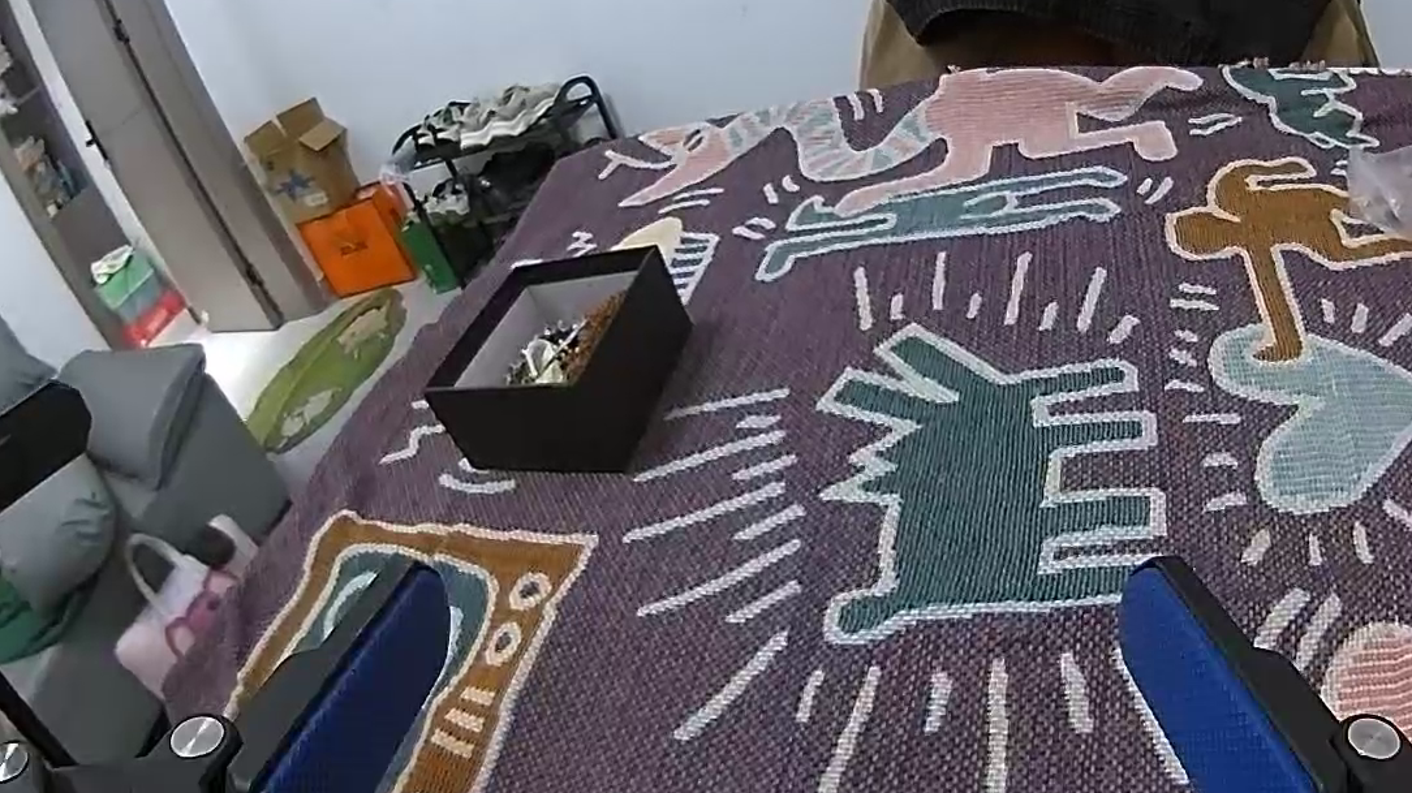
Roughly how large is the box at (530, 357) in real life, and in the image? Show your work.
Actual size ~ 13.0 cm
Edges: (445, 355), (676, 361)
Apparent size = sqrt((676 - 445)**2 + (361 - 355)**2) = 231 px
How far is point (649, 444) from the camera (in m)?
0.40
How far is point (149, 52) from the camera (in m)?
2.00
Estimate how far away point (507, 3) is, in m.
1.94
